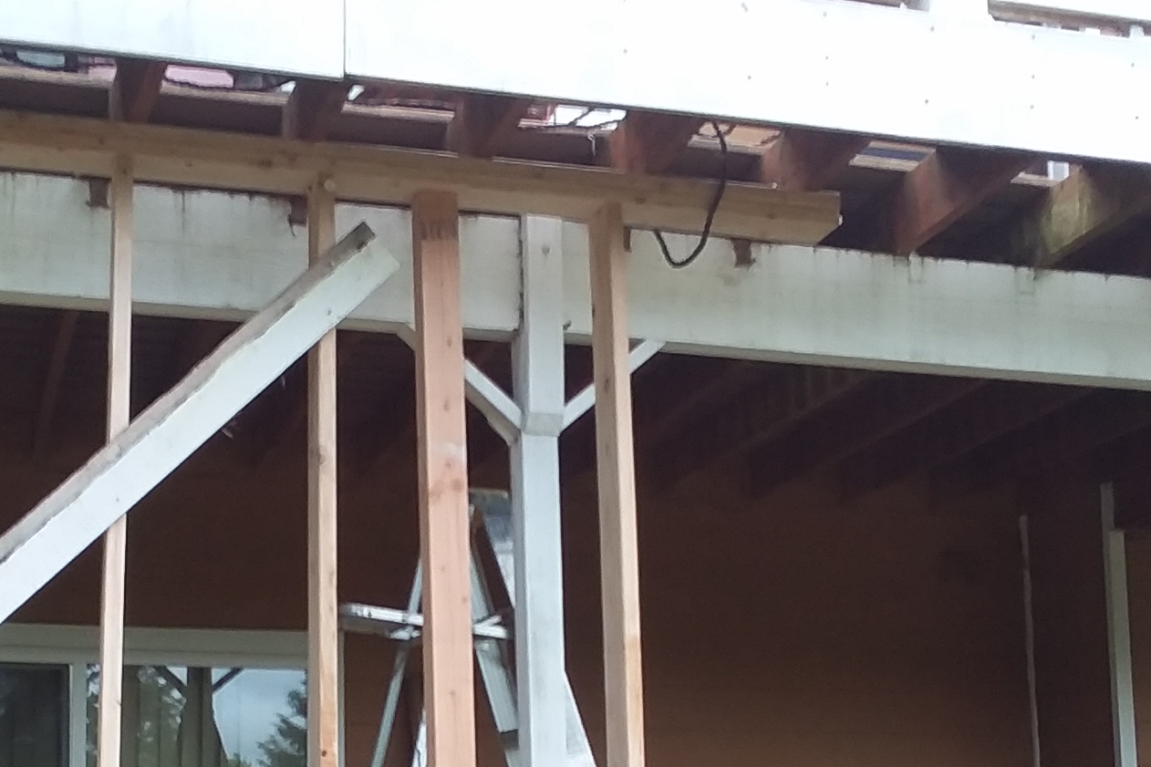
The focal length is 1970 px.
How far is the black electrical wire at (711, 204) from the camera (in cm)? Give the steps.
Opposite edges: (727, 130), (661, 254)
Real size ≈ 32.6 cm
Size in pixels = √((727 − 661)² + (254 − 130)²) = 140 px
Depth = focal length × real size / size in pixels = 1970 × 32.6 / 140 = 458.7 cm
